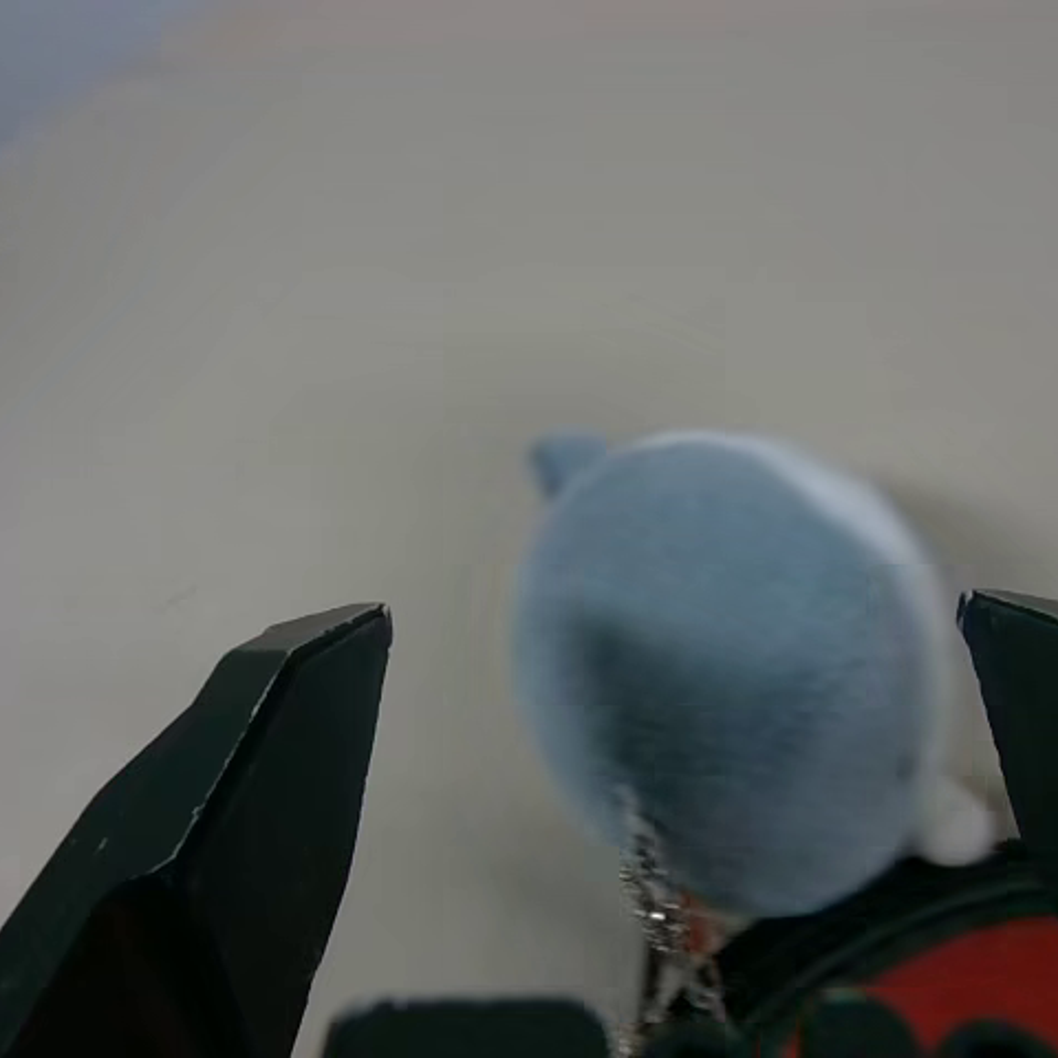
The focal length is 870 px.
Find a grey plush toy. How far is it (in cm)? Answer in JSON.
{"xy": [732, 616], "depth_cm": 12.3}
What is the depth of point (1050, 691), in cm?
8.5
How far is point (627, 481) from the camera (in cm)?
12.9
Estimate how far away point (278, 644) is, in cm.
8.0
